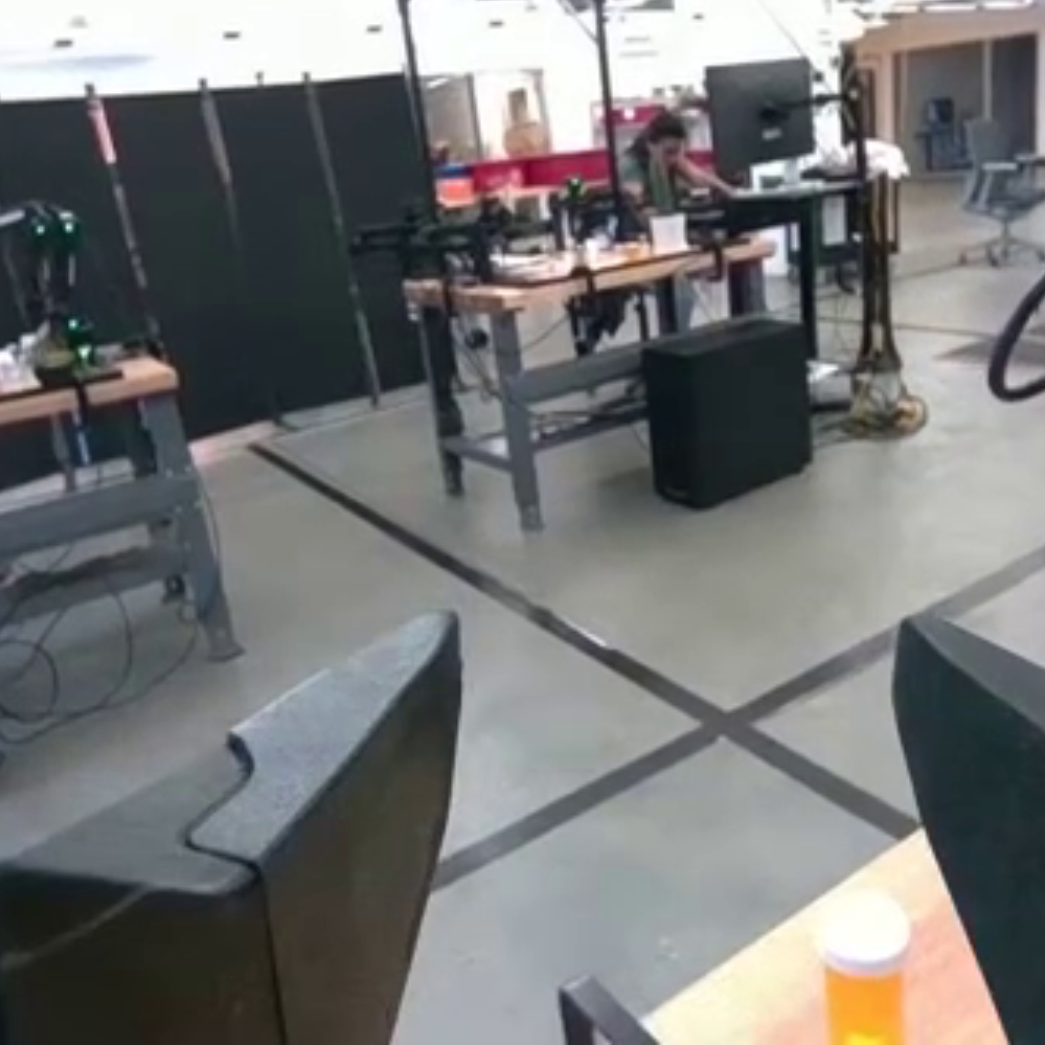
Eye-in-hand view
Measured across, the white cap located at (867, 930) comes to 1.0 inches.
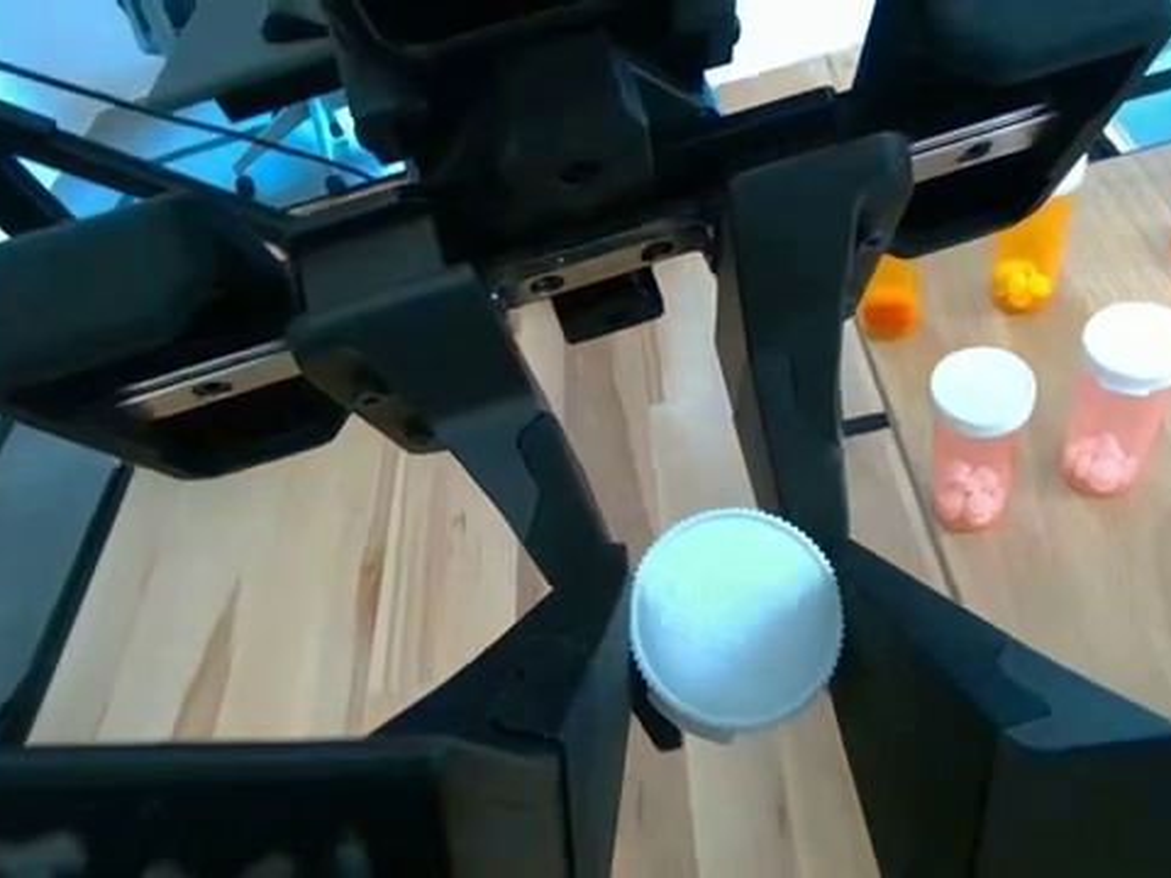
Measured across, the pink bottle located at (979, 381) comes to 0.8 inches.
